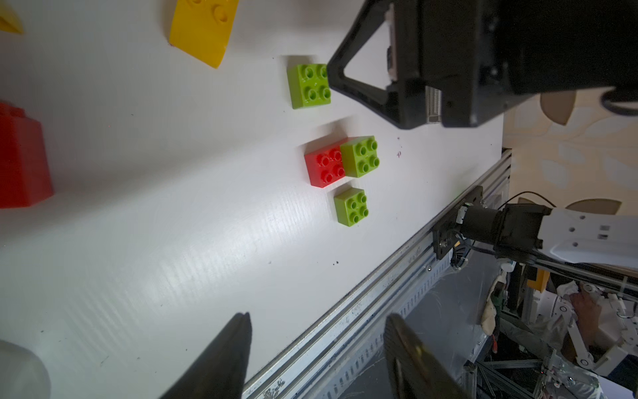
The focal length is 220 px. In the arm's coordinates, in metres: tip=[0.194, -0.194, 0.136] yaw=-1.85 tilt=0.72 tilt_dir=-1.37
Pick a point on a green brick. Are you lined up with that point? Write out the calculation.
Green brick: at (311, 93)
Spot straight below the gripper: (231, 243)
Gap right in the image ≈ 0.070 m
Gap up in the image ≈ 0.120 m
Image right, in the arm's axes = (cos(yaw), sin(yaw)) = (cos(-1.85), sin(-1.85)) = (-0.276, -0.961)
Image up, in the arm's axes = (-sin(yaw), cos(yaw)) = (0.961, -0.276)
Move = gap right × image right + gap up × image up = 0.070 × (-0.276, -0.961) + 0.120 × (0.961, -0.276) = (0.096, -0.100) m
Goal = tip + move = (0.194, -0.194) + (0.096, -0.100) = (0.290, -0.294) m
Length of the move = √(0.096² + (-0.100)²) = 0.139 m
Lined up (within 0.02 m)? 0.139 ≥ 0.02, so no
